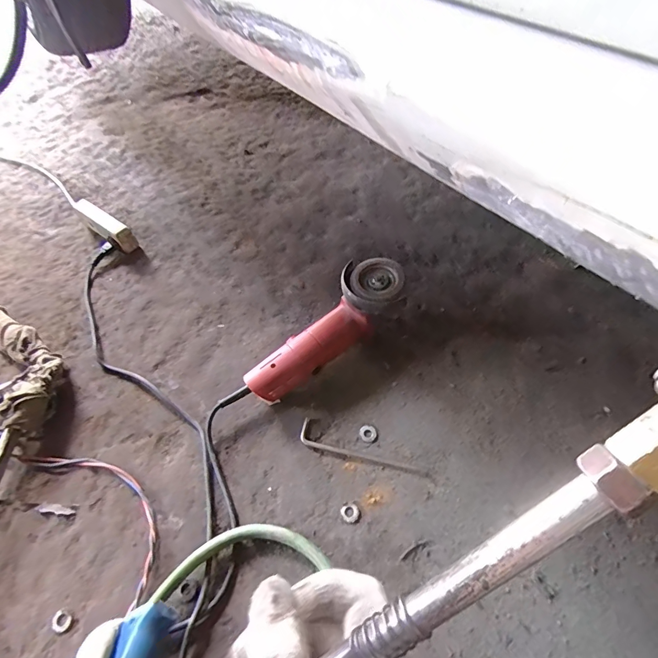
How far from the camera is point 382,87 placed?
0.597 feet

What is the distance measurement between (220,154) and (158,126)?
0.201 m

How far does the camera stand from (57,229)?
0.841 m

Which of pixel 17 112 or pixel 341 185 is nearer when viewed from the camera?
pixel 341 185

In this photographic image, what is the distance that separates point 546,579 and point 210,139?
1044mm

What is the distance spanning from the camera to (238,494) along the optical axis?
0.528 metres

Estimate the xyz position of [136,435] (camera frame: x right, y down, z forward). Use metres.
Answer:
(-0.282, 0.155, 0.582)

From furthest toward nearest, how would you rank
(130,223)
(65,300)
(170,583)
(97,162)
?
1. (97,162)
2. (130,223)
3. (65,300)
4. (170,583)

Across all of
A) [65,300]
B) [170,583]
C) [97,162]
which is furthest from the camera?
[97,162]

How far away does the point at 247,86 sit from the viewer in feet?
3.442

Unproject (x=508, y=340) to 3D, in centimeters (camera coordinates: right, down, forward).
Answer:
(28.4, 1.8, 62.8)

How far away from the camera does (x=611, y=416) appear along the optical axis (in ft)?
1.787

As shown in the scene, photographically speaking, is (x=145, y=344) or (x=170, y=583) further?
(x=145, y=344)

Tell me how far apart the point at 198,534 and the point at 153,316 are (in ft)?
1.221

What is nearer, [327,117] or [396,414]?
[396,414]

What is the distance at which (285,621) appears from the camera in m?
0.181

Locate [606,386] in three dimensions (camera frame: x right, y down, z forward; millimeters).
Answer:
(402, 84, 576)

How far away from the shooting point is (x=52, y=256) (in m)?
0.786

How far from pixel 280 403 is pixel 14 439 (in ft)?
1.246

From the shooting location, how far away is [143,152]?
916 mm

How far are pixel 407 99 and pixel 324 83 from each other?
0.069 m

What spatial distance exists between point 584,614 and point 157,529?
0.504 metres

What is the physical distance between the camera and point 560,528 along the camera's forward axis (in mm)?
152
